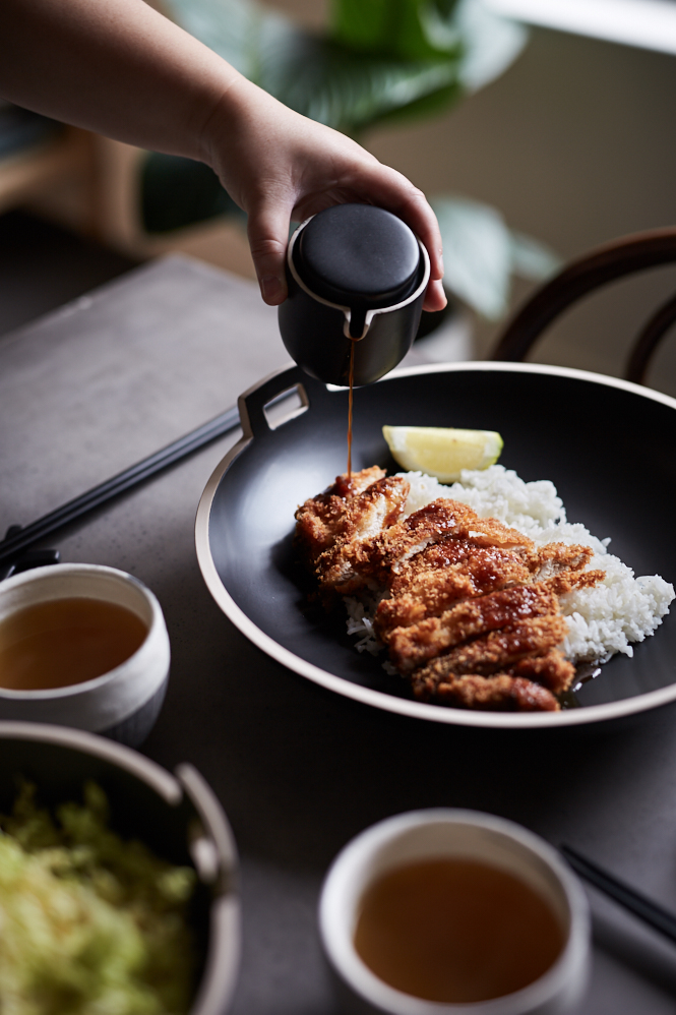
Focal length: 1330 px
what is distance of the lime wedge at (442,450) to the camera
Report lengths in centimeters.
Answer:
69.3 cm.
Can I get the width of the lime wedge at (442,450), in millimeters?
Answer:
29 mm.
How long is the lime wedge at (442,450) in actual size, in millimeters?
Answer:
57 mm.
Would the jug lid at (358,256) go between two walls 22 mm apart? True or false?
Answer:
False.
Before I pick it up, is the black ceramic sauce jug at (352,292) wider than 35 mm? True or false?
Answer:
True.
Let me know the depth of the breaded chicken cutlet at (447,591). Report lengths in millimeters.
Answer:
598 mm.
